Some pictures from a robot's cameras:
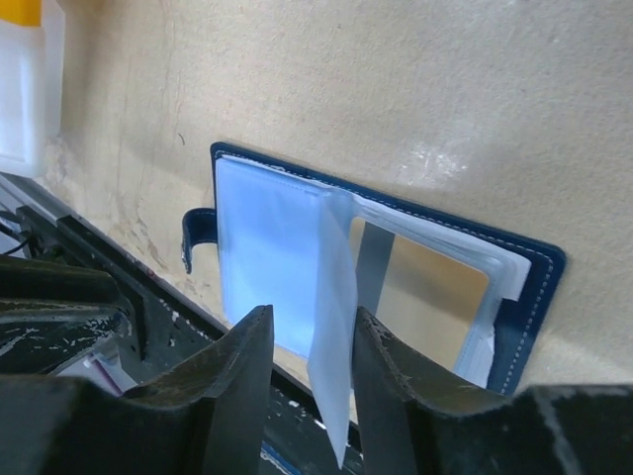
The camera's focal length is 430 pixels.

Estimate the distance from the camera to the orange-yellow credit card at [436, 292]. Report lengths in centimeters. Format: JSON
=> {"result_cm": 15.6}
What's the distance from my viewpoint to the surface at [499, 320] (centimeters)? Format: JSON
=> {"result_cm": 14.8}
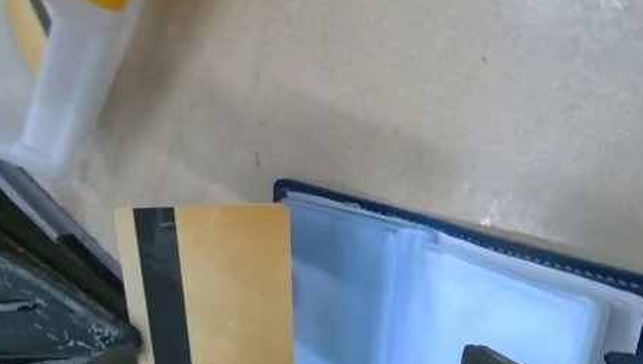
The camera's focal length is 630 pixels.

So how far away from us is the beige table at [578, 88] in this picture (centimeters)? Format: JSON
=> {"result_cm": 17.8}
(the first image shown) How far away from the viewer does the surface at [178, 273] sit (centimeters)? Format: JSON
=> {"result_cm": 28.8}
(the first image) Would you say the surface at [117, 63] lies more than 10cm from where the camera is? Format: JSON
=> {"result": true}
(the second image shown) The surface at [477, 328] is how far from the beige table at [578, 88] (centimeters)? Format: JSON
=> {"result_cm": 7.6}
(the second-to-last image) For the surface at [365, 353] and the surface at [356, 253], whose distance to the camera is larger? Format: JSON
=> {"result": "surface at [356, 253]"}
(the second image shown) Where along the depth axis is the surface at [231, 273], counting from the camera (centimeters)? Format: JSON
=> {"result_cm": 19.2}
